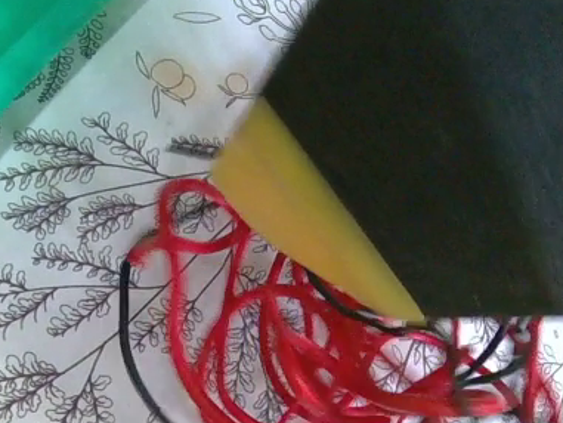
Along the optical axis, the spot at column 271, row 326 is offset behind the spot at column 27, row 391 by 23 millimetres.
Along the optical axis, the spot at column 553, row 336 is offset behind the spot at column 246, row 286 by 35 millimetres.
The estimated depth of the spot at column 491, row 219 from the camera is 66 millimetres.
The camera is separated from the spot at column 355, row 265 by 77 millimetres.
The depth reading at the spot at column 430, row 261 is 72 millimetres.
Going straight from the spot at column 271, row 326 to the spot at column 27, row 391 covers 62 millimetres.
